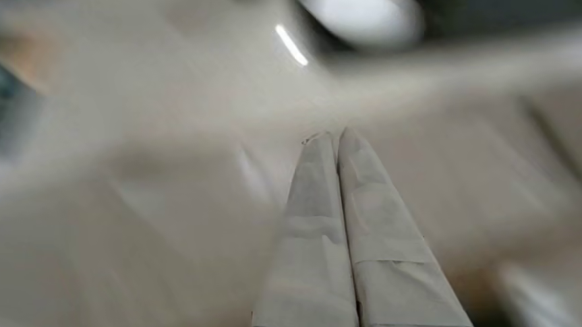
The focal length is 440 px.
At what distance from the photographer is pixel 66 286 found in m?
0.31

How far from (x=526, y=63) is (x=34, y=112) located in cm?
47.7

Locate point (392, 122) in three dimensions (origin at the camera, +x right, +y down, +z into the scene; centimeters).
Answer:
(9.5, -3.8, 40.7)

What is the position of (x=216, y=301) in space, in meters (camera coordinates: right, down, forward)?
(-0.054, 0.101, 0.318)

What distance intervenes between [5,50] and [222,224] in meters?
0.25

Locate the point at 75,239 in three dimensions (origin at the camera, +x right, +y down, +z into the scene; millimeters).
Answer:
(-159, 56, 321)

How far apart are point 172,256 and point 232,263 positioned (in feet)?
0.15

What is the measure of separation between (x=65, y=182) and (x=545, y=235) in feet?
1.33

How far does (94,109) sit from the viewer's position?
0.36 m

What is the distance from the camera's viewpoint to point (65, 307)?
302mm

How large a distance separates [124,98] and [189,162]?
0.269 feet

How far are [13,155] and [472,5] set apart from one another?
0.48 m

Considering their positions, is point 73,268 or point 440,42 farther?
point 440,42

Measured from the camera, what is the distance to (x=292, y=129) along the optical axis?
0.39 metres

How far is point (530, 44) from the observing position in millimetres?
475

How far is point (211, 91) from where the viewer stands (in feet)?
1.28

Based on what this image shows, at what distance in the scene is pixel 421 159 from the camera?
0.40 metres

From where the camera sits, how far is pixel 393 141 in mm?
399

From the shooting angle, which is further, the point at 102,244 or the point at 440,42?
the point at 440,42

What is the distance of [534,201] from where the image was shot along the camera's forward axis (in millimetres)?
396
